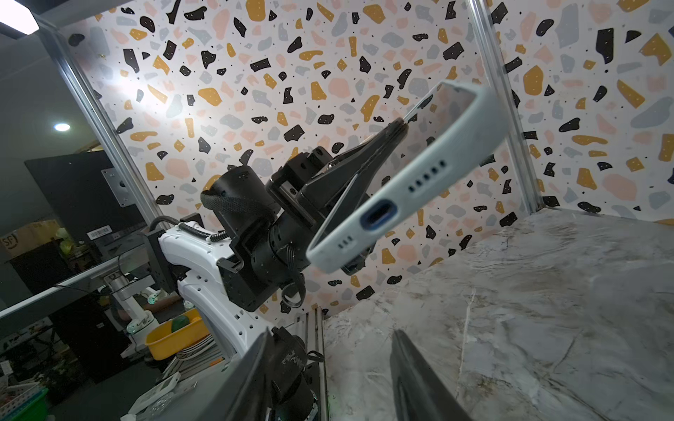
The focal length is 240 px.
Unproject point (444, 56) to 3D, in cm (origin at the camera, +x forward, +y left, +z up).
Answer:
(67.7, -32.1, 40.7)

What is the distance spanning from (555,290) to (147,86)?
1.02m

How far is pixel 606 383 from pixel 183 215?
0.87 meters

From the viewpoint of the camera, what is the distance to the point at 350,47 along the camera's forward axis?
0.67m

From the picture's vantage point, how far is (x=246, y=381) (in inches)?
2.65

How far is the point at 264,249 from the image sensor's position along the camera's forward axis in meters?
0.24

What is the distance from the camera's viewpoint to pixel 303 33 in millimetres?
655

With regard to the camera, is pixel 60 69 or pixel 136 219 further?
pixel 136 219

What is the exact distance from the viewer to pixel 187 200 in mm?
671

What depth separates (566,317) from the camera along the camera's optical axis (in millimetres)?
376

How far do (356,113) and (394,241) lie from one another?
1.235ft

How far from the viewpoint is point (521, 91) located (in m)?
0.64

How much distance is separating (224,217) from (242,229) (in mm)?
23

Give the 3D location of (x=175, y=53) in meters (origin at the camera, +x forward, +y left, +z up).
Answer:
(0.632, 0.419, 0.389)

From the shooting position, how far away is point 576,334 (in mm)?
349

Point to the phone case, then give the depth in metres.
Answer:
(470, 139), 0.052 metres

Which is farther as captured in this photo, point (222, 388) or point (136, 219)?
point (136, 219)

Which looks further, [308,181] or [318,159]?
[318,159]
